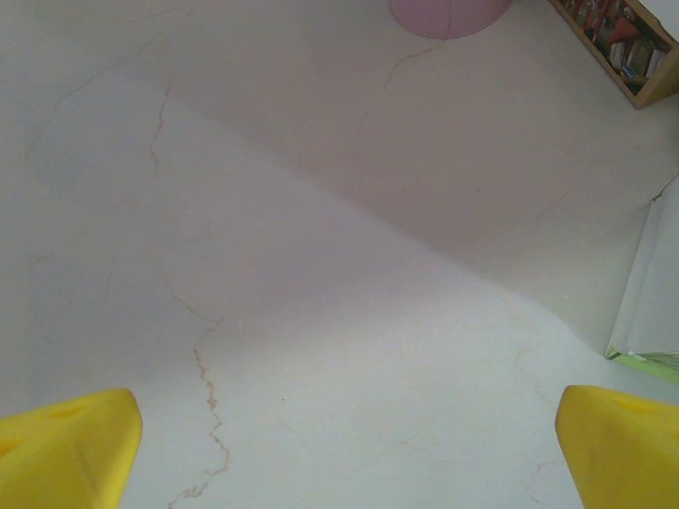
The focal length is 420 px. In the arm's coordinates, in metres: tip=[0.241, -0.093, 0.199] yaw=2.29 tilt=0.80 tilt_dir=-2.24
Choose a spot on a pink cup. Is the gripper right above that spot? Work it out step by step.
Pink cup: at (430, 18)
Where the gripper would land: (401, 402)
Gap right in the image ~ 0.041 m
Gap up in the image ~ 0.282 m
Image right, in the arm's axes = (cos(yaw), sin(yaw)) = (cos(2.29), sin(2.29)) = (-0.659, 0.752)
Image up, in the arm's axes = (-sin(yaw), cos(yaw)) = (-0.752, -0.659)
Move = gap right * image right + gap up * image up = 0.041 * (-0.659, 0.752) + 0.282 * (-0.752, -0.659) = (-0.239, -0.155) m
Target = tip + move = (0.241, -0.093) + (-0.239, -0.155) = (0.002, -0.248) m
Length of the move = sqrt((-0.239)**2 + (-0.155)**2) = 0.285 m
Lined up (within 0.02 m)? 0.285 >= 0.02, so no
